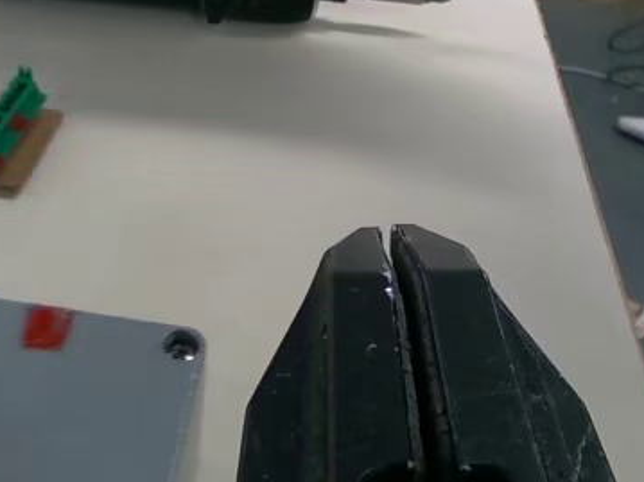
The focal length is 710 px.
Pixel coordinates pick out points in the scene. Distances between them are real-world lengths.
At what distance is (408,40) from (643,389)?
0.187 metres

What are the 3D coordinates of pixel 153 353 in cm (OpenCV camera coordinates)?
(-3.3, 2.2, 13.9)

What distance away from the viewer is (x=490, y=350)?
2.60 inches

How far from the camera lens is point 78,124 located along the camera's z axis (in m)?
0.251

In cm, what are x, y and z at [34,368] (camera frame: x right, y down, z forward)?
(-5.4, 2.4, 13.4)

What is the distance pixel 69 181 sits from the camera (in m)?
0.232

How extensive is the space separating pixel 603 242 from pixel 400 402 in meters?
0.216

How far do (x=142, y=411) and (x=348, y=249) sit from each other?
68 mm

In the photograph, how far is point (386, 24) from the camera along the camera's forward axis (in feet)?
1.101

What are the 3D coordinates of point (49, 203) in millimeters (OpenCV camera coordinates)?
(-87, -12, 225)

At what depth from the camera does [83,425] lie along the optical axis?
0.128 meters

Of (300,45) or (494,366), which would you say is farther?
(300,45)

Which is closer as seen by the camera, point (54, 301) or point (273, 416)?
point (273, 416)

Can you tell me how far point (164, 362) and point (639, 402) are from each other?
15.2cm

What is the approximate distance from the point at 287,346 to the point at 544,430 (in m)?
0.025

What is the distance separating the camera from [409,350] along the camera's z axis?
0.068 meters

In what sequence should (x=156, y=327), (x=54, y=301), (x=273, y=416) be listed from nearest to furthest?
(x=273, y=416), (x=156, y=327), (x=54, y=301)

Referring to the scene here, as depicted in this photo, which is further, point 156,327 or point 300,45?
point 300,45

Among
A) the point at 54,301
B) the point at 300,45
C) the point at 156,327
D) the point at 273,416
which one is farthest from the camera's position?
the point at 300,45

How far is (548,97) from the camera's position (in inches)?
12.48

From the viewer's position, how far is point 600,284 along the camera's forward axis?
243 millimetres

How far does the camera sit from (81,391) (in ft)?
0.433
